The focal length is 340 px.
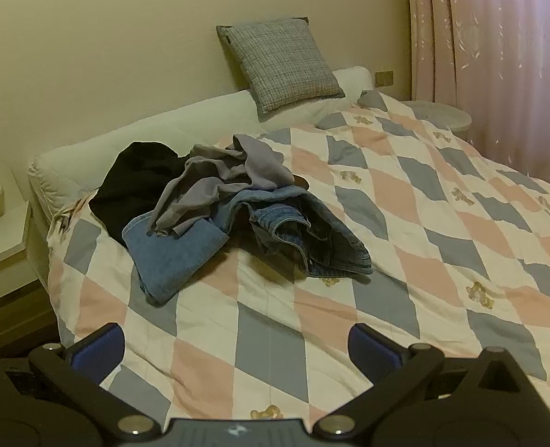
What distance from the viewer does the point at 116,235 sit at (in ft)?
2.428

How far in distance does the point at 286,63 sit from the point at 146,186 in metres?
0.782

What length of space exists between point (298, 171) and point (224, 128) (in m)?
0.366

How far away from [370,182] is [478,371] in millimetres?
903

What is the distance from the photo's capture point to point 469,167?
1.038 m

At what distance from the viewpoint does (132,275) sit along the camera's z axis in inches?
26.82

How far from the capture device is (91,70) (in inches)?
39.50

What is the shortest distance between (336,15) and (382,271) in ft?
4.557

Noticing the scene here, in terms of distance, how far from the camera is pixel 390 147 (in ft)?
3.474

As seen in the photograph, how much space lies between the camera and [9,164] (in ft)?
3.084

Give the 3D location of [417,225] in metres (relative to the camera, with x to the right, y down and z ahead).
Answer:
(0.365, 0.003, 0.823)

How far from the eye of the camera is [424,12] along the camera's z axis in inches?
61.27

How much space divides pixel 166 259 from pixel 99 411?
0.626 metres

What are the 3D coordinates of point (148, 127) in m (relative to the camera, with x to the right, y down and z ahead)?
(-0.428, -0.336, 1.092)

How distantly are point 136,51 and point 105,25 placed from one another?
0.162m

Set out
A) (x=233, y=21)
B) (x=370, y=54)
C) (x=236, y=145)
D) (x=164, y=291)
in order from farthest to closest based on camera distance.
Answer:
(x=370, y=54) > (x=233, y=21) > (x=236, y=145) > (x=164, y=291)

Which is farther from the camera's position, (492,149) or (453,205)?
(492,149)

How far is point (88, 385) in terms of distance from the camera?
0.062 meters

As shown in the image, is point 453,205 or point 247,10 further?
point 247,10

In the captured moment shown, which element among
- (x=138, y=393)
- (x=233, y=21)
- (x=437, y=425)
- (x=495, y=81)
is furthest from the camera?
(x=495, y=81)

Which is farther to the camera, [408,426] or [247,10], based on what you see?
[247,10]

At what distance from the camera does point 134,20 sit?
101.7 centimetres

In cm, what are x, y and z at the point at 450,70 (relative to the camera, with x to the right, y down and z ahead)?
(103.5, -87.9, 165.2)
